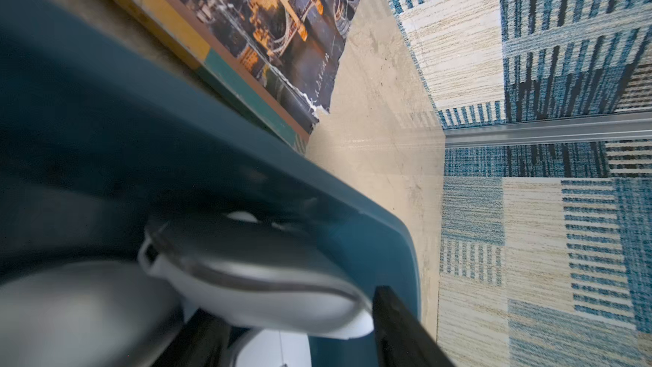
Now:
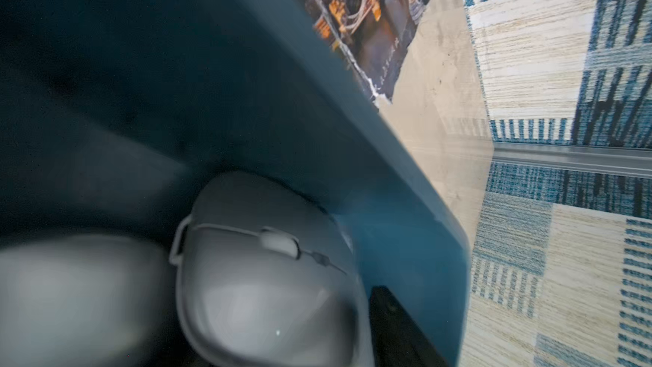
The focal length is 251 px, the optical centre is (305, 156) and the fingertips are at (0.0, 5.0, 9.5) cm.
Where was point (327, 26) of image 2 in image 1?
[254, 53]
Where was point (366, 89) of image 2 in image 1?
[303, 103]
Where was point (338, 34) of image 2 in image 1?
[266, 58]
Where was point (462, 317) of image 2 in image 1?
[416, 297]
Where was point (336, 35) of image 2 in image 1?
[265, 59]
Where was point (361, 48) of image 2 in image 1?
[292, 67]
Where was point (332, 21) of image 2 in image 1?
[258, 47]
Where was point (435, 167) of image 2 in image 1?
[390, 162]
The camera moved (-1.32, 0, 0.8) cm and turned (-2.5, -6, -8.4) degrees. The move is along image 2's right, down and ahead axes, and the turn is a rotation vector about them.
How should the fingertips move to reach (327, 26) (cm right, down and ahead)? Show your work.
Same point in image 1: (254, 53)
Lens distortion: small
Corrected for the turn = (254, 53) rotated by (2.5, 6, 8.4) degrees = (296, 37)
Disparity in x = 296 - 327 = -31 px
Pixels from centre = 296 - 305 = -9 px
Depth = (focal length * move right - pixels from centre * move ahead) / disparity = (251 * (-1.32) - (-9) * 0.8) / (-31) = (-331.32 - (-7.2)) / (-31) = -324.12 / (-31) = 10.5 cm
Right of the camera ≈ 0.9 cm
Down from the camera ≈ -5.1 cm
Offset = (right, down, depth) - fingertips = (0.9, -5.1, 10.5) - (0.0, 5.0, 9.5) = (0.9, -10.1, 1.0) cm
Would closing now pinch that exact spot? no
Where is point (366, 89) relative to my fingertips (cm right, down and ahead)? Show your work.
Same point in image 1: (303, 103)
Lens distortion: small
Corrected for the turn = (303, 103) rotated by (2.5, 6, 8.4) degrees = (338, 93)
Disparity in x = 338 - 366 = -28 px
Pixels from centre = 338 - 305 = 33 px
Depth = (focal length * move right - pixels from centre * move ahead) / disparity = (251 * (-1.32) - 33 * 0.8) / (-28) = (-331.32 - 26.4) / (-28) = -357.72 / (-28) = 12.8 cm
Right of the camera ≈ 3.2 cm
Down from the camera ≈ -3.2 cm
Offset = (right, down, depth) - fingertips = (3.2, -3.2, 12.8) - (0.0, 5.0, 9.5) = (3.2, -8.2, 3.3) cm
Would closing now pinch that exact spot? no
